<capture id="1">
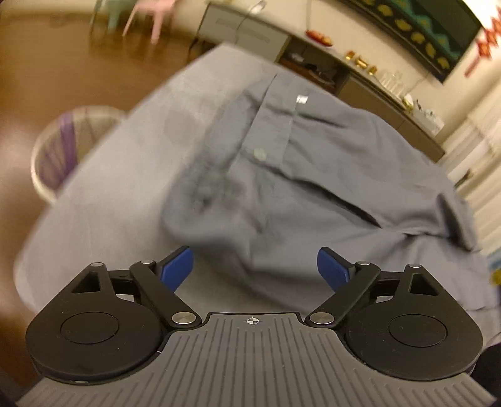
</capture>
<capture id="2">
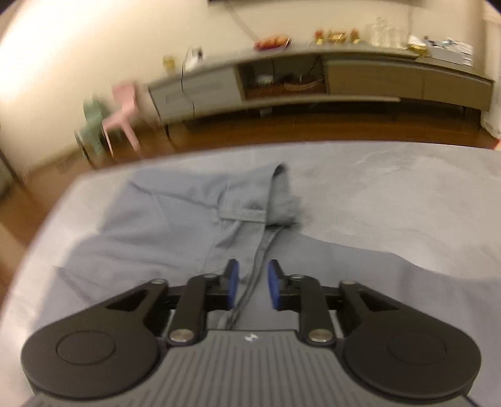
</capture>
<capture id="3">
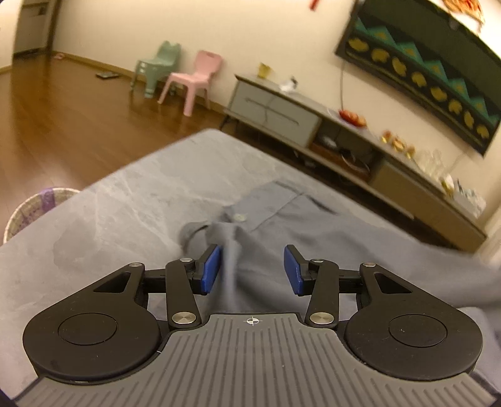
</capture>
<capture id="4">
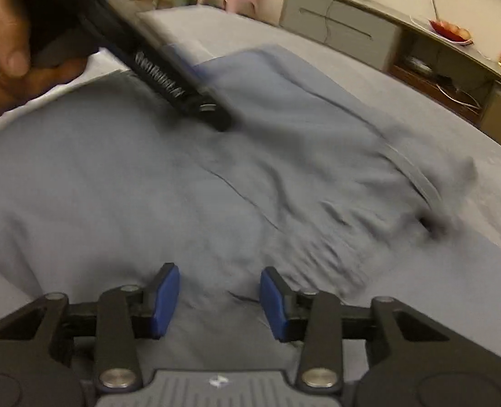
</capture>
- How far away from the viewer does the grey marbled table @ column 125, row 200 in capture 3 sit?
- 0.275 meters
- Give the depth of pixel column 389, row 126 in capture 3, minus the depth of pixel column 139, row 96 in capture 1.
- 0.563 meters
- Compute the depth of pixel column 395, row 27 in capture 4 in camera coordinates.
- 1.286 meters
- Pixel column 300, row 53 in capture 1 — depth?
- 1.568 meters
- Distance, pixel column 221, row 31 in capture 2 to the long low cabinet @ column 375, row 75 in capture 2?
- 1.083 meters
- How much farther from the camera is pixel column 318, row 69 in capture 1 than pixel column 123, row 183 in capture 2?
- 1.266 meters
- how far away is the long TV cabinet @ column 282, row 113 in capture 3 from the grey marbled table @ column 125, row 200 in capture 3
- 1.398 meters
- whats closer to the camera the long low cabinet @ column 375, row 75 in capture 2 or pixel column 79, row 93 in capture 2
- The long low cabinet @ column 375, row 75 in capture 2
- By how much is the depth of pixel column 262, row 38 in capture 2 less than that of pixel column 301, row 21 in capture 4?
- 0.279 meters
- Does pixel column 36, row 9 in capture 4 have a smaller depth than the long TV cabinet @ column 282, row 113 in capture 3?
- Yes
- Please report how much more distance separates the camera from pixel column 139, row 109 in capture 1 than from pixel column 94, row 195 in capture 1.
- 0.083 meters
